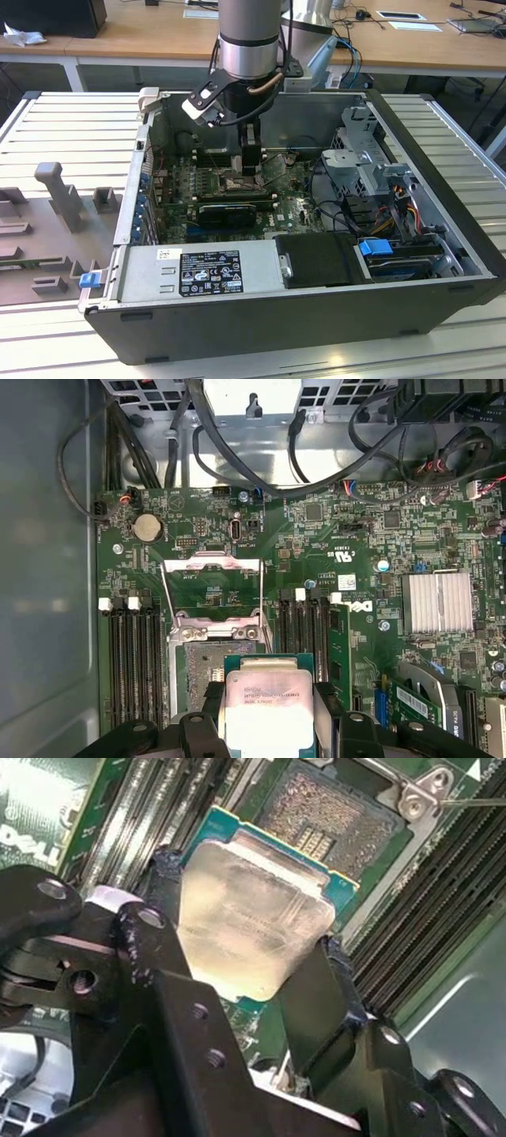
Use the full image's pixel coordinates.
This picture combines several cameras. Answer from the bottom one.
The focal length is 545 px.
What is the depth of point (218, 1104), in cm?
6.9
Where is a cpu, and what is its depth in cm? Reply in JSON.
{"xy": [252, 917], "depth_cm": 14.6}
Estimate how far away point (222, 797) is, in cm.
20.5
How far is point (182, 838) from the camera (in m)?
0.213
